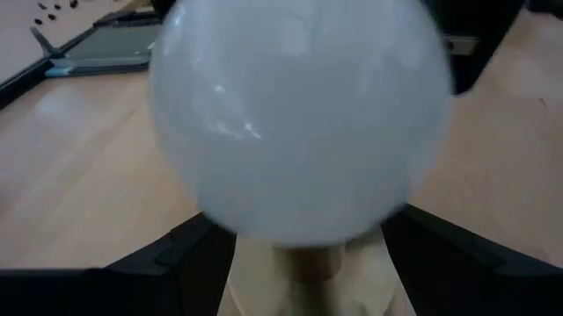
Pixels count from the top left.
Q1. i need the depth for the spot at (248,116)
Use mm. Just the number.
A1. 62

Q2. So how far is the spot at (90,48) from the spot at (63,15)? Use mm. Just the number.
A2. 380

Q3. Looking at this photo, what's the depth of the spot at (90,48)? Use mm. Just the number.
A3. 450

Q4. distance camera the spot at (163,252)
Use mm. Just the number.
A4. 64

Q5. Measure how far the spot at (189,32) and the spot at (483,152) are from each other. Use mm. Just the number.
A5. 233

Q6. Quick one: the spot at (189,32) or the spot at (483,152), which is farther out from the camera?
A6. spot at (483,152)

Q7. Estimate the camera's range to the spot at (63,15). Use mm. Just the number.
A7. 693

